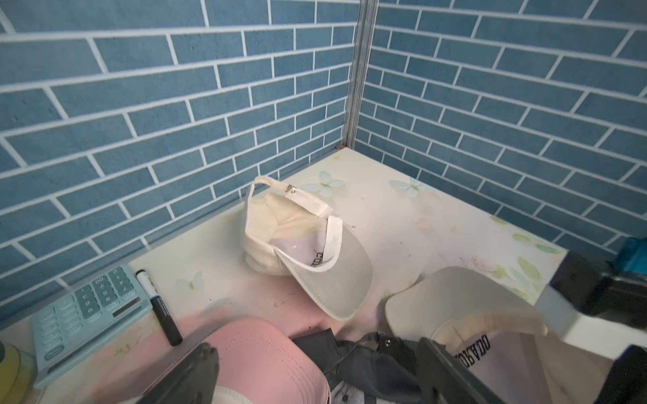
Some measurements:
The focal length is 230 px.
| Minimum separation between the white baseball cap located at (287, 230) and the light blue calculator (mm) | 139 |
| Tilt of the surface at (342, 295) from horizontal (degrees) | 28 |
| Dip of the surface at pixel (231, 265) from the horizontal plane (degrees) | 0 |
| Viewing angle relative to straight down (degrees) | 51 |
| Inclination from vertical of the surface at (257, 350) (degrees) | 75 |
